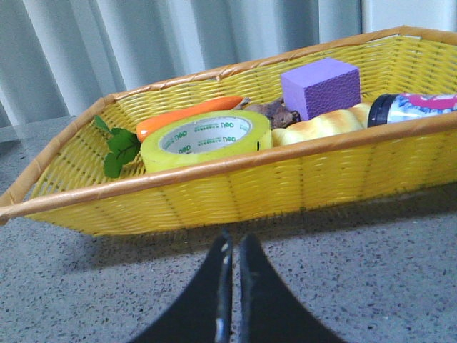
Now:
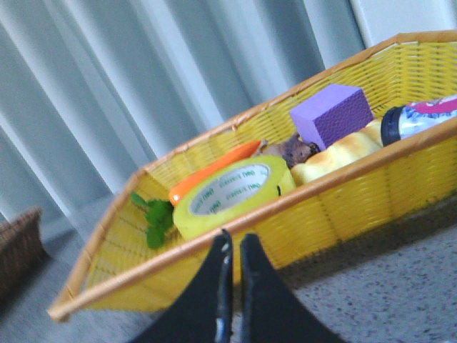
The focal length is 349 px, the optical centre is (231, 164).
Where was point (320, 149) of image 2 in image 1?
[301, 119]
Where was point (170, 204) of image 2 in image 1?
[135, 137]
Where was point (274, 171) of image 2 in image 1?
[257, 127]
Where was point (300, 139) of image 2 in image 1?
[283, 105]
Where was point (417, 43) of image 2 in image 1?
[419, 39]
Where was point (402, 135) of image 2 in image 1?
[389, 122]
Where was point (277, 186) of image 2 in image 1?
[257, 141]
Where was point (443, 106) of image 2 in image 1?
[436, 102]
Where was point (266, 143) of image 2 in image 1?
[248, 102]
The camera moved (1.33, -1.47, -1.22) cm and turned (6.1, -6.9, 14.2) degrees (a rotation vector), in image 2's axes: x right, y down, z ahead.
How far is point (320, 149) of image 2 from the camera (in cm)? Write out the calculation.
Match in image 1: (301, 119)
Lens distortion: small
Corrected for the turn = (301, 119) rotated by (-6.1, 6.9, -14.2) degrees = (336, 134)
Parallax in x = 336 - 320 = 16 px
Pixels from centre = 336 - 231 = 105 px
Depth = (focal length * move right - pixels from centre * move ahead) / parallax = (349 * 1.33 - 105 * (-1.22)) / 16 = (464.17 - (-128.1)) / 16 = 592.27 / 16 = 37.0 cm
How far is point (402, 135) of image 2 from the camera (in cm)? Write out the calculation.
Match in image 1: (389, 122)
Lens distortion: small
Corrected for the turn = (389, 122) rotated by (-6.1, 6.9, -14.2) degrees = (428, 113)
Parallax in x = 428 - 402 = 26 px
Pixels from centre = 428 - 231 = 197 px
Depth = (focal length * move right - pixels from centre * move ahead) / parallax = (349 * 1.33 - 197 * (-1.22)) / 26 = (464.17 - (-240.34)) / 26 = 704.51 / 26 = 27.1 cm
